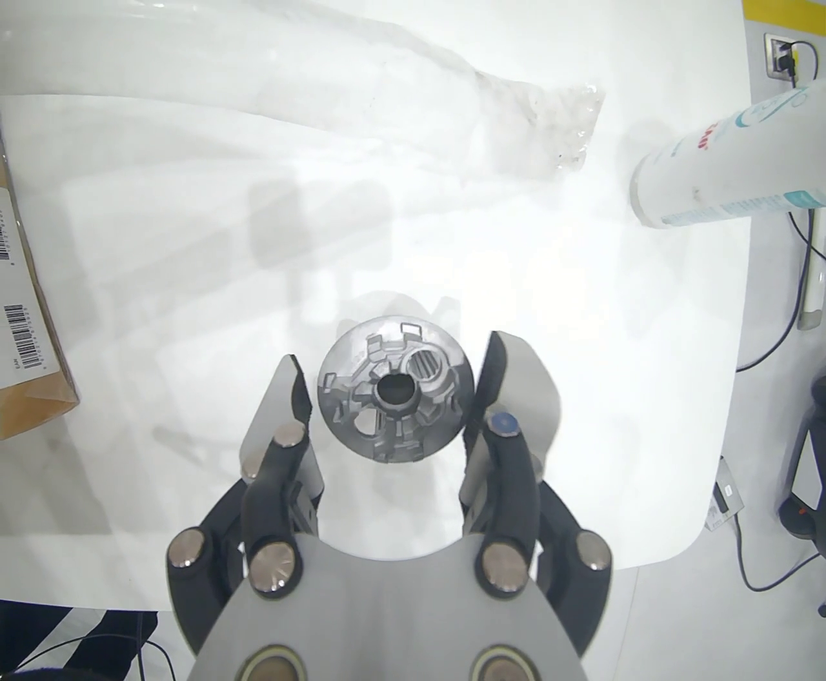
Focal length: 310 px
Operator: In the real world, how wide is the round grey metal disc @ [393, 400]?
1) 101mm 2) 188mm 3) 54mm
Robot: 3) 54mm
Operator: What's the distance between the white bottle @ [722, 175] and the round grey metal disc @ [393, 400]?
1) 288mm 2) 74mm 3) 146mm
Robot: 3) 146mm
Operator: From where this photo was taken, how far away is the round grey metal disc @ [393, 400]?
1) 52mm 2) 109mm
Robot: 2) 109mm
